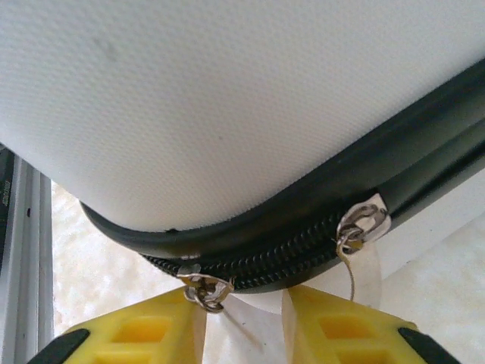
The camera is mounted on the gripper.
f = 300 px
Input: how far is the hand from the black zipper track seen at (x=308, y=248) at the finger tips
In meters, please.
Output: Looks like 0.033 m.
